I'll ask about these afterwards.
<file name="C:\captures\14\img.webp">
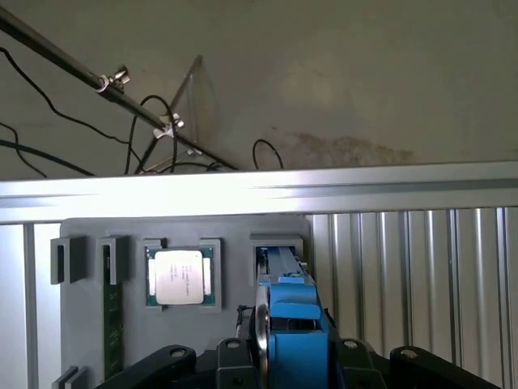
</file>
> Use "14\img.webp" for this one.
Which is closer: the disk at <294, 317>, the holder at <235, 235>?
the disk
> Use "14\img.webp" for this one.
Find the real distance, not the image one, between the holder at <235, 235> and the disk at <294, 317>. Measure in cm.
approx. 16.2 cm
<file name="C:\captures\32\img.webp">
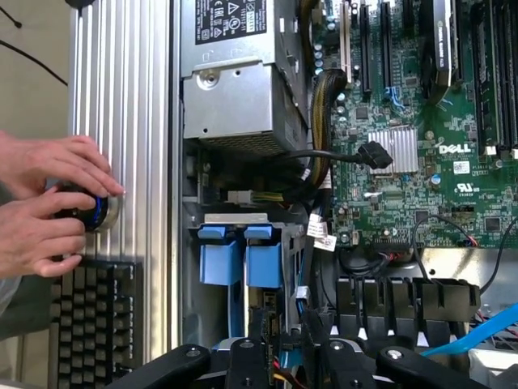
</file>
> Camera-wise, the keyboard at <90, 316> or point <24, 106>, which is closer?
the keyboard at <90, 316>
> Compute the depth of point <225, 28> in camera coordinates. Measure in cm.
approx. 21.1 cm
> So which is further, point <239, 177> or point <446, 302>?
point <239, 177>
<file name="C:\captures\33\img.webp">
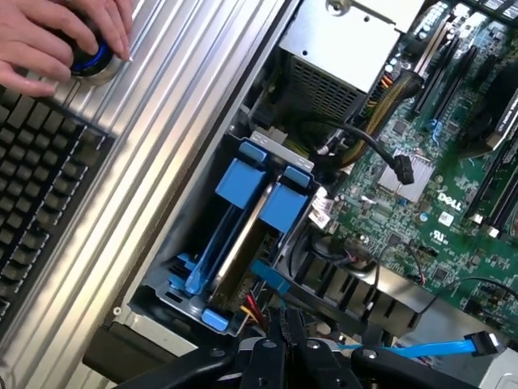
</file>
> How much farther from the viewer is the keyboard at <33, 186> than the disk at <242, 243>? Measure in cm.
approx. 12.6 cm
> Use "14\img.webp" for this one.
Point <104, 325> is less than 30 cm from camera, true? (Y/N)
Y
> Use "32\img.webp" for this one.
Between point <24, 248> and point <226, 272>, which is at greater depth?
point <24, 248>
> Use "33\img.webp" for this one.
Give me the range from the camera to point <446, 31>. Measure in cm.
approx. 32.8 cm
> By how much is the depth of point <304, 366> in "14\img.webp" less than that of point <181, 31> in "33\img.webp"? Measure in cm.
27.9 cm
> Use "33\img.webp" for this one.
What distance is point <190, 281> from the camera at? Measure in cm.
approx. 21.1 cm
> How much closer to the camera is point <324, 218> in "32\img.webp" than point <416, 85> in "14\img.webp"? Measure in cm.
84.2 cm
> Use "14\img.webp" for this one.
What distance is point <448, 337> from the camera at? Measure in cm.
approx. 26.6 cm
